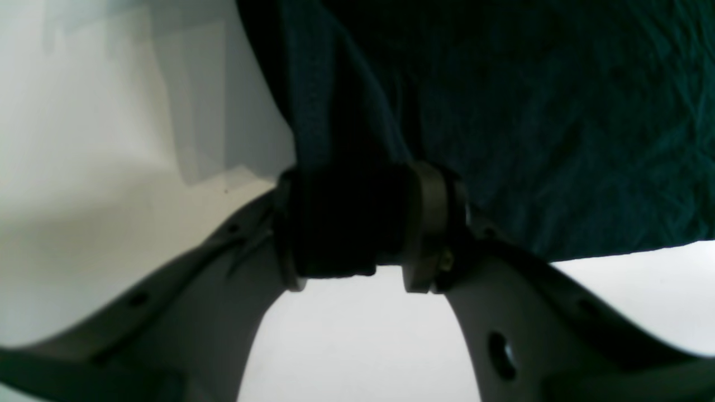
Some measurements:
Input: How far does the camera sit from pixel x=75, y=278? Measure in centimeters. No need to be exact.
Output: I'd estimate 11 cm.
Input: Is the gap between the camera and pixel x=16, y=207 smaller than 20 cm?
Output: Yes.
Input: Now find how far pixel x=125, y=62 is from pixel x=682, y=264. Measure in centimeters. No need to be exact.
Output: Roughly 29 cm in a straight line.
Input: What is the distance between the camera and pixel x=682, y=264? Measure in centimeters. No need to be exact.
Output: Roughly 17 cm from the viewpoint.
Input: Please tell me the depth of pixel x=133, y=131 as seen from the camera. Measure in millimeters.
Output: Looks like 109 mm.
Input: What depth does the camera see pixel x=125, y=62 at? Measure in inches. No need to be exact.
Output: Roughly 4 in.
